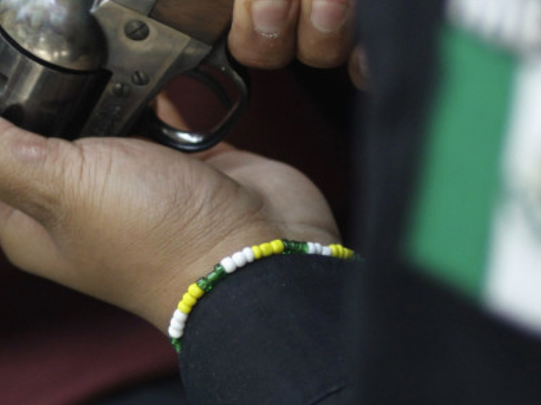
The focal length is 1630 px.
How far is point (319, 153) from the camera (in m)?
0.66
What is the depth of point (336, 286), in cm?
53.2
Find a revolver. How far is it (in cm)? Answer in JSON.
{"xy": [61, 89], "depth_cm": 56.2}
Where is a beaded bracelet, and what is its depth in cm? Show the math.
Pixel: (237, 264)
Edge pixels: (171, 316), (336, 243)
Span in the image = sqrt((336 - 171)**2 + (316 - 243)**2) = 180 px
Real span ~ 5.9 cm
Depth = focal length * real span / span in the image = 1630 * 5.9 / 180 = 53.4 cm
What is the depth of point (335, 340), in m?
0.50
